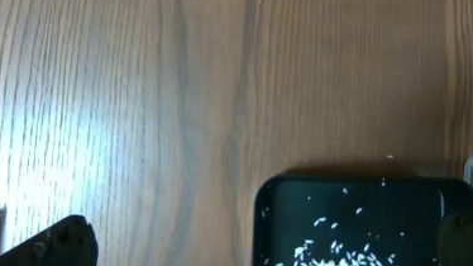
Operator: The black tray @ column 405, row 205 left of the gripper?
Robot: No
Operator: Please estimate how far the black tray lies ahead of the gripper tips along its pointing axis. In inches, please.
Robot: 8.5 in
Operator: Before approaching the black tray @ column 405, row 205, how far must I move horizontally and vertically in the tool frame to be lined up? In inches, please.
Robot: 5.1 in to the right and 7.2 in down
